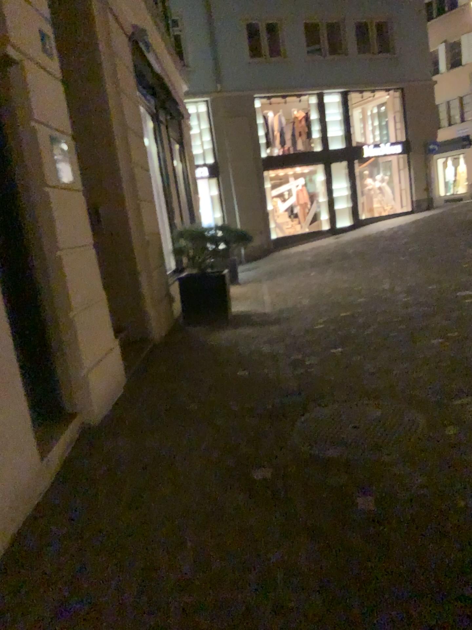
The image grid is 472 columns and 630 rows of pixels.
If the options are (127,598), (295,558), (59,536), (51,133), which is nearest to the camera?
(127,598)

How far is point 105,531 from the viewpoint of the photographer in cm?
214

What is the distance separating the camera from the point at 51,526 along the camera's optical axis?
7.23ft

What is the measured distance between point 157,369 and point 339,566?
9.17ft

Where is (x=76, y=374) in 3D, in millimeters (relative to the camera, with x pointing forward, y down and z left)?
(3289, 411, 990)

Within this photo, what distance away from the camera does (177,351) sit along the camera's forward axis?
491 centimetres

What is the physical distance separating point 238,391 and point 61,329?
124 cm

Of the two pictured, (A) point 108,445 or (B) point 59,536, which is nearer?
(B) point 59,536

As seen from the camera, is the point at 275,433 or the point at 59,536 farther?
the point at 275,433

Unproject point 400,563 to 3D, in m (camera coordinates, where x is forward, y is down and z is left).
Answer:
(1.78, 0.86, -0.56)

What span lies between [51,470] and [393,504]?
1.66 m

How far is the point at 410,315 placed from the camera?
187 inches

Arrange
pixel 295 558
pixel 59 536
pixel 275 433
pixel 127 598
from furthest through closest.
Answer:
pixel 275 433, pixel 59 536, pixel 295 558, pixel 127 598

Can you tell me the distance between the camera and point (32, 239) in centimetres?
308

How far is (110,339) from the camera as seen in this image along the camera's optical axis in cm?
379

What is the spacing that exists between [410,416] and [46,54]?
3054 millimetres

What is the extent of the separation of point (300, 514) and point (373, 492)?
0.33 meters

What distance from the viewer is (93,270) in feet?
12.2

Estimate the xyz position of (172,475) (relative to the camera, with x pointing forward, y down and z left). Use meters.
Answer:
(2.55, 0.81, 0.30)

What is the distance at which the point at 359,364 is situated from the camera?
3795 mm

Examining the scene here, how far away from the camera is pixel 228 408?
3.34m

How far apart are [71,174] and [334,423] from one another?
2203 millimetres

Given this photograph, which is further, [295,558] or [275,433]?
[275,433]
